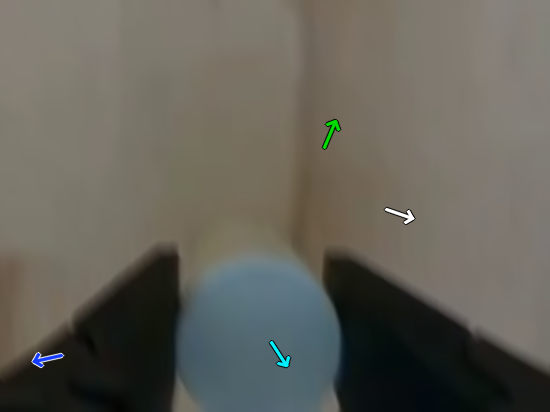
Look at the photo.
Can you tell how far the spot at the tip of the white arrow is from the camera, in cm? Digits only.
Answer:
16.7
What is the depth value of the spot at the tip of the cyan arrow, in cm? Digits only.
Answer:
9.3
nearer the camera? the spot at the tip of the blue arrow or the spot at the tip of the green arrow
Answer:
spot at the tip of the blue arrow
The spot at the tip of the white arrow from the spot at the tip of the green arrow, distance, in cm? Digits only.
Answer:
3.3
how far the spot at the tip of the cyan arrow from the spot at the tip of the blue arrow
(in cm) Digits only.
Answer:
4.0
